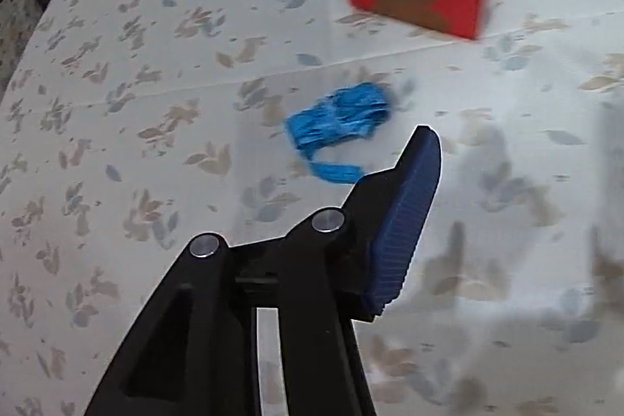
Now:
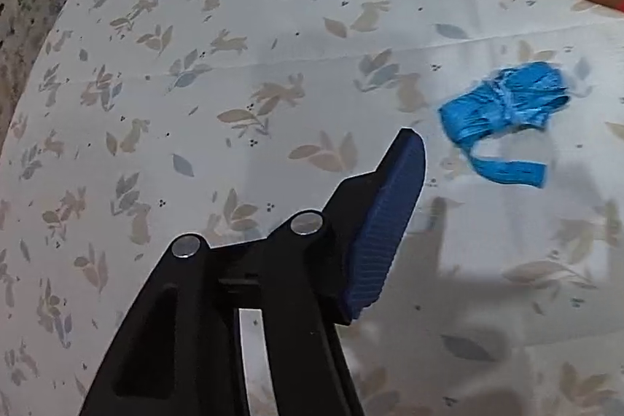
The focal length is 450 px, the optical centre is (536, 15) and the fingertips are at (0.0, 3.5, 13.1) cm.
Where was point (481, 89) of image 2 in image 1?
[318, 105]
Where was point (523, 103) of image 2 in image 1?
[348, 116]
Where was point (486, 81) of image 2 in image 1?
[324, 99]
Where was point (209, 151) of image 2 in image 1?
[132, 163]
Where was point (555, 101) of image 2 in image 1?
[374, 114]
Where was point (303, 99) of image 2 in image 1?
[197, 118]
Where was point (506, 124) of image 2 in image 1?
[334, 134]
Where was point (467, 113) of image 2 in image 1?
[303, 125]
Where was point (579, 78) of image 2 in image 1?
[403, 95]
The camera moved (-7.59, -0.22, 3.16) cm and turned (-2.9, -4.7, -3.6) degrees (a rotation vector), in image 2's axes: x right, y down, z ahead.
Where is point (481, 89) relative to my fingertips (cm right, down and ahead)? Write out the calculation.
In image 1: (318, 105)
Lens distortion: too large to triangulate
Depth by eye: about 19.2 cm
Right of the camera = (x - centre x) * depth / focal length = (481 - 536) * 19.2 / 450 = -2.3 cm
Down from the camera = (y - centre y) * depth / focal length = (89 - 15) * 19.2 / 450 = 3.2 cm
From the fingertips = (right, down, depth) - fingertips = (-2.3, 3.2, 19.2) - (0.0, 3.5, 13.1) = (-2.3, -0.3, 6.1) cm
Between the fingers? no
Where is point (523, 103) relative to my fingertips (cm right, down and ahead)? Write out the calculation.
In image 1: (348, 116)
Lens distortion: too large to triangulate
Depth by eye: about 18.8 cm
Right of the camera = (x - centre x) * depth / focal length = (523 - 536) * 18.8 / 450 = -0.5 cm
Down from the camera = (y - centre y) * depth / focal length = (103 - 15) * 18.8 / 450 = 3.7 cm
From the fingertips = (right, down, depth) - fingertips = (-0.5, 3.7, 18.8) - (0.0, 3.5, 13.1) = (-0.5, 0.2, 5.7) cm
Between the fingers? no
